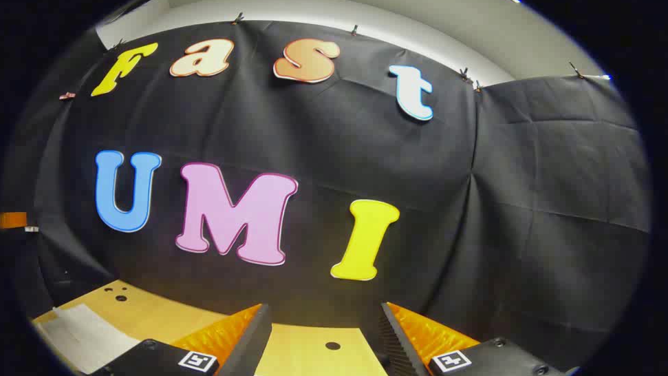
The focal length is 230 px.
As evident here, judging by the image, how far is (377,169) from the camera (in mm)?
689

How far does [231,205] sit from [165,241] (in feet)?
0.914

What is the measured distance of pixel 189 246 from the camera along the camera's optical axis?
55.3cm

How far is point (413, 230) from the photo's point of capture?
2.380ft

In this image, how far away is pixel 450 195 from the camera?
30.11 inches

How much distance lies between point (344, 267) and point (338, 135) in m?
0.475

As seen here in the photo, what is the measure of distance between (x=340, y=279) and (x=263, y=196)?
396 mm

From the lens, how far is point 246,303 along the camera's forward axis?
603 mm

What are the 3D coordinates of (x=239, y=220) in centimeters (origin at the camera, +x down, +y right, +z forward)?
(10.1, -27.5, 59.1)

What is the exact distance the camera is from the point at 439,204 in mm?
750

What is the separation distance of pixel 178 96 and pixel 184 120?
0.389 ft

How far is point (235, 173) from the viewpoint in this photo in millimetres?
596

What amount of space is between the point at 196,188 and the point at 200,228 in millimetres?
139

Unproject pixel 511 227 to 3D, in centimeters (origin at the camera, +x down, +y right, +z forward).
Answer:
(13.7, 65.3, 60.0)

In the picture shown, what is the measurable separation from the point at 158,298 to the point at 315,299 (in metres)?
0.610

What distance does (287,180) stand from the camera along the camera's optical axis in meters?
0.625

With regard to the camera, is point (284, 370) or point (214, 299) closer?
point (284, 370)

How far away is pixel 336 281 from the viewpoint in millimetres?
673

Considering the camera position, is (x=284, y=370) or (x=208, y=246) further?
(x=208, y=246)

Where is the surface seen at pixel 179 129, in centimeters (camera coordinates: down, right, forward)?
(-23.1, -48.6, 55.4)

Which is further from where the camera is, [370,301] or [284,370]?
[370,301]
